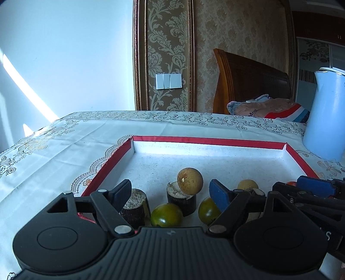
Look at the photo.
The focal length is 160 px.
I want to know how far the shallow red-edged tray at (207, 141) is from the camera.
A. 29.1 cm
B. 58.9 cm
A
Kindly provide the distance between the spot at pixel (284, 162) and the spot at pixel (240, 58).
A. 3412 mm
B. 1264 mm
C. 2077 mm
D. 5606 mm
B
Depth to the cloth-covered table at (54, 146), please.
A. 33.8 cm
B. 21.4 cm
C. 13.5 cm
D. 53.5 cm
A
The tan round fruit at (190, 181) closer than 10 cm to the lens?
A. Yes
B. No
B
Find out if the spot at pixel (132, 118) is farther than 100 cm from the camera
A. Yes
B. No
B
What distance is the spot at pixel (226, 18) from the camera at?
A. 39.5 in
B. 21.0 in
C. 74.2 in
A
